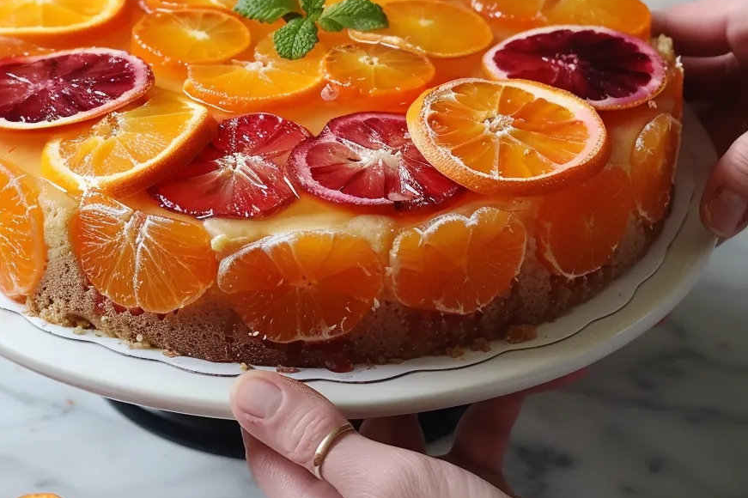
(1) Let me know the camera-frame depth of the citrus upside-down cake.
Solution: 594 mm
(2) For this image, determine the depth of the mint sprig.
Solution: 647 mm
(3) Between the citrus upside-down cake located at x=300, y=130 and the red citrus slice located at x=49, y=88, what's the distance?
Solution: 88 mm
